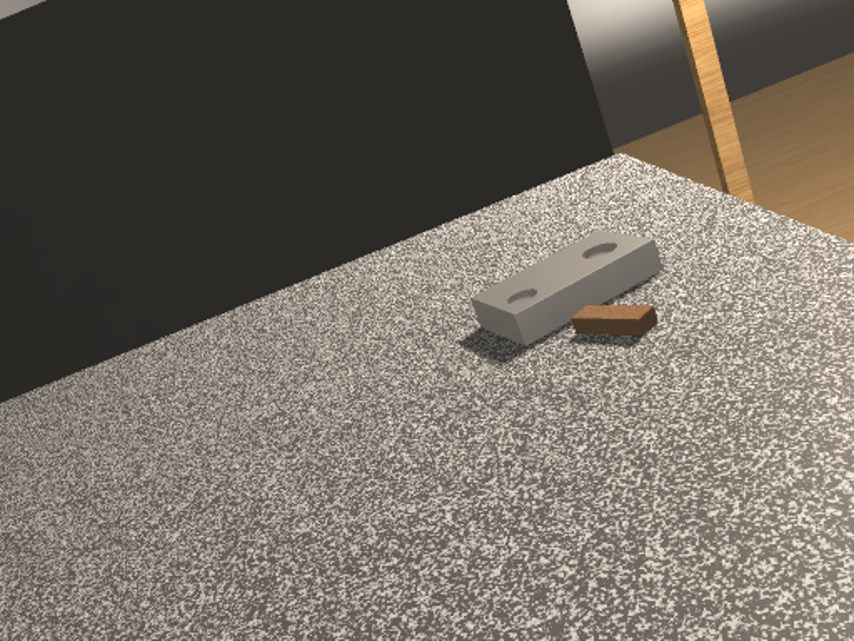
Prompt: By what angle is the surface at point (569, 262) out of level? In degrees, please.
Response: 0 deg

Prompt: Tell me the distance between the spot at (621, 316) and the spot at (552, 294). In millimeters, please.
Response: 69 mm

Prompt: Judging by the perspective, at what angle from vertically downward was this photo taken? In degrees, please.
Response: 71 deg

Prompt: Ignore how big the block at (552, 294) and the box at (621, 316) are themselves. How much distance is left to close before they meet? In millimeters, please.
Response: 18 mm

